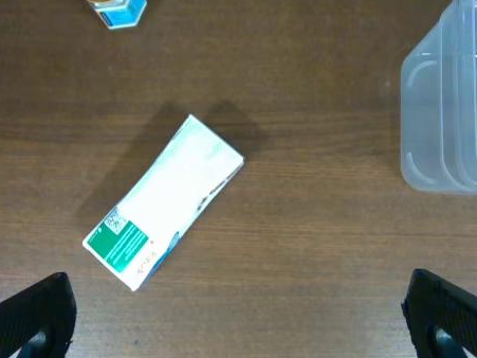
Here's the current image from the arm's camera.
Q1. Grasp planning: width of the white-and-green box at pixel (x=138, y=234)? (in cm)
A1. Something like 4.6 cm.

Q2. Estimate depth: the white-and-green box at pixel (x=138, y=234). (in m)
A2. It's roughly 0.233 m from the lens.

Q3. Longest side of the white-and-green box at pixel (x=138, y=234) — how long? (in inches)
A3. 4.6 in end to end.

